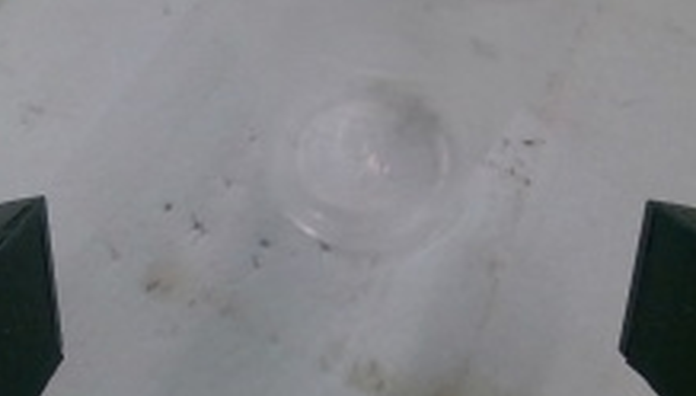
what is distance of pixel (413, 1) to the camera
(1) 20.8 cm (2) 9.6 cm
1
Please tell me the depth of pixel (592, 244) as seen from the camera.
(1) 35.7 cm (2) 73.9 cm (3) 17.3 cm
3
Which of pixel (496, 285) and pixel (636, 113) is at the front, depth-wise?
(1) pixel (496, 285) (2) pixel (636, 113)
1
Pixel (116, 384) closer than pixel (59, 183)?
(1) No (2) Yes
2
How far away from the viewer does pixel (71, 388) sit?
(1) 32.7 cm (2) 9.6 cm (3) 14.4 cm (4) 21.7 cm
3
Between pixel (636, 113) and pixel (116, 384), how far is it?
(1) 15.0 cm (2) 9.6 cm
1
